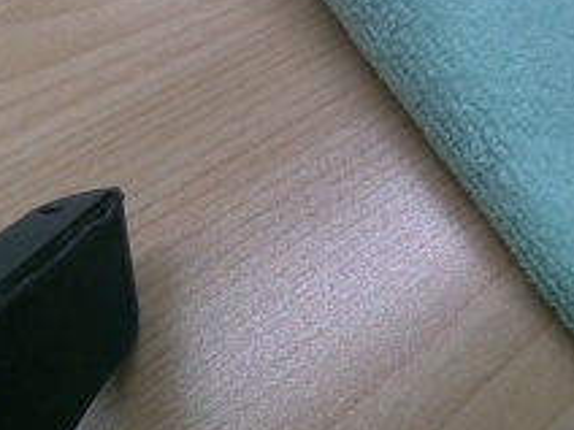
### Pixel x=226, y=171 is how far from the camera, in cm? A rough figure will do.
Roughly 11 cm

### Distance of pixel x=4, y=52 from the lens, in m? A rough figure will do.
Roughly 0.13 m

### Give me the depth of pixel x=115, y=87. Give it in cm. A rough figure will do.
Roughly 12 cm

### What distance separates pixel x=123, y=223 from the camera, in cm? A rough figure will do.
Roughly 9 cm

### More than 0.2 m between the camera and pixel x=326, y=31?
No

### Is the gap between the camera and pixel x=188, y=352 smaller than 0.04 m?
No

